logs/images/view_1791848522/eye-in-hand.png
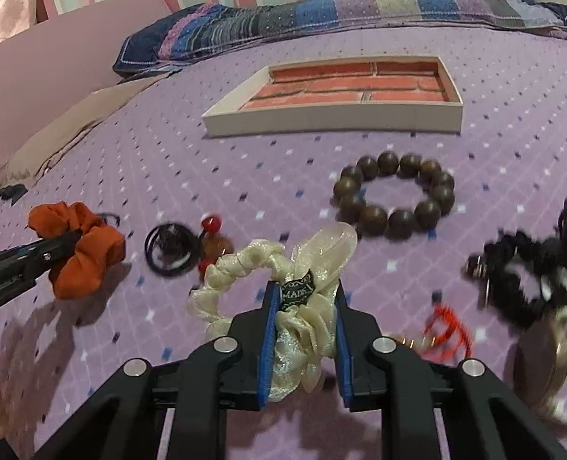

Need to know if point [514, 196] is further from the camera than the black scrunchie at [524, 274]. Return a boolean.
true
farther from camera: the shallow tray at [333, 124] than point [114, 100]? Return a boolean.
false
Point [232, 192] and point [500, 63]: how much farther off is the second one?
Approximately 14.9 centimeters.
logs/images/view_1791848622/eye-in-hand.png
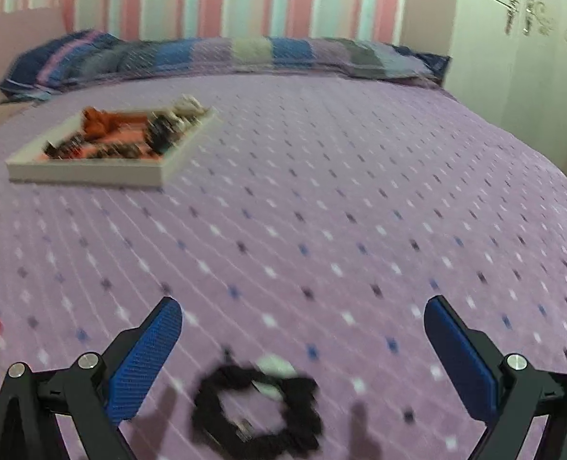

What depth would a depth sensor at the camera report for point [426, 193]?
It's roughly 34.4 centimeters from the lens.
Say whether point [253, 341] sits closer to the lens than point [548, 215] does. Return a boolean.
true
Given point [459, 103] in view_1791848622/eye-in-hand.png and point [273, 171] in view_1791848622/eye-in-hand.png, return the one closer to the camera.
Going with point [273, 171] in view_1791848622/eye-in-hand.png.
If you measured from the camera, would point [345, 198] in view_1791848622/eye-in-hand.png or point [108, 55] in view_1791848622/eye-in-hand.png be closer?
Looks like point [345, 198] in view_1791848622/eye-in-hand.png.
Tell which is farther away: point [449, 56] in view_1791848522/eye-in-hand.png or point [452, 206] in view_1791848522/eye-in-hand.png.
Point [449, 56] in view_1791848522/eye-in-hand.png is the more distant one.
